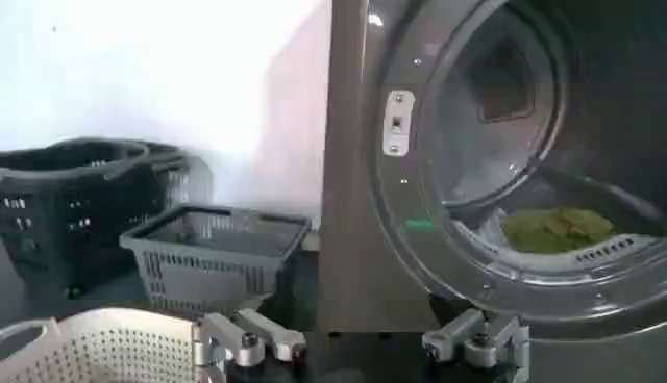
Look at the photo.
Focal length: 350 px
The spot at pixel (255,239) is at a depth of 64.5 centimeters.
